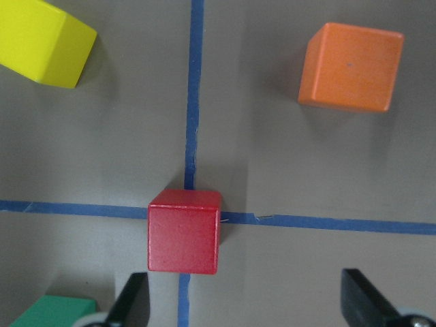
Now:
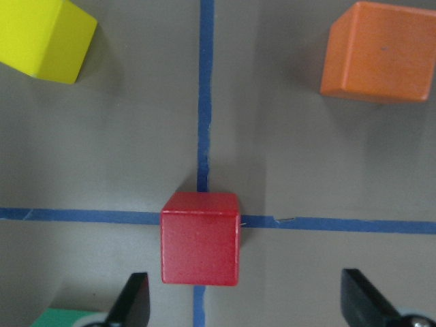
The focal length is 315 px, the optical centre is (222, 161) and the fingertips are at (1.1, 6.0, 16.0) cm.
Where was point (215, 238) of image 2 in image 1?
[197, 230]
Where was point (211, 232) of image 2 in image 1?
[193, 225]
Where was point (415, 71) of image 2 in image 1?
[378, 85]
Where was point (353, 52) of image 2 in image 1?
[322, 67]
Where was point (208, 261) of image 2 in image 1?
[189, 251]
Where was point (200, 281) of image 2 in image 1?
[182, 269]
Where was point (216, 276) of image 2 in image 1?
[197, 265]
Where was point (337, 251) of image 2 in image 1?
[312, 247]
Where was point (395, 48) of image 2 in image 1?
[360, 64]
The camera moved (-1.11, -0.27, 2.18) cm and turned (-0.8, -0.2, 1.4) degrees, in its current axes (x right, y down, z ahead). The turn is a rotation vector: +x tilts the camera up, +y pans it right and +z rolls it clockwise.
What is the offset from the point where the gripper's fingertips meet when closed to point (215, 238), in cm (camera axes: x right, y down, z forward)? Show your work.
Match in image 1: (197, 230)
Lens distortion: small
With the camera's turn undone = (197, 230) rotated by (0.8, 0.2, -1.4) degrees = (200, 226)
Disparity in x = 200 - 215 = -15 px
Pixels from centre = 200 - 222 = -22 px
Depth = (focal length * move right - pixels from centre * move ahead) / disparity = (315 * (-1.11) - (-22) * 2.18) / (-15) = (-349.65 - (-47.96)) / (-15) = -301.69 / (-15) = 20.1 cm
Right of the camera = (x - centre x) * depth / focal length = (215 - 222) * 20.1 / 315 = -0.4 cm
Down from the camera = (y - centre y) * depth / focal length = (238 - 161) * 20.1 / 315 = 4.9 cm
Offset = (right, down, depth) - fingertips = (-0.4, 4.9, 20.1) - (1.1, 6.0, 16.0) = (-1.5, -1.1, 4.1) cm
Between the fingers? no
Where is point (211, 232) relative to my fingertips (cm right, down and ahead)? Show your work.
Match in image 1: (193, 225)
Lens distortion: small
With the camera's turn undone = (193, 225) rotated by (0.8, 0.2, -1.4) degrees = (196, 221)
Disparity in x = 196 - 211 = -15 px
Pixels from centre = 196 - 222 = -26 px
Depth = (focal length * move right - pixels from centre * move ahead) / disparity = (315 * (-1.11) - (-26) * 2.18) / (-15) = (-349.65 - (-56.68)) / (-15) = -292.97 / (-15) = 19.5 cm
Right of the camera = (x - centre x) * depth / focal length = (211 - 222) * 19.5 / 315 = -0.7 cm
Down from the camera = (y - centre y) * depth / focal length = (232 - 161) * 19.5 / 315 = 4.4 cm
Offset = (right, down, depth) - fingertips = (-0.7, 4.4, 19.5) - (1.1, 6.0, 16.0) = (-1.8, -1.6, 3.5) cm
Between the fingers? no
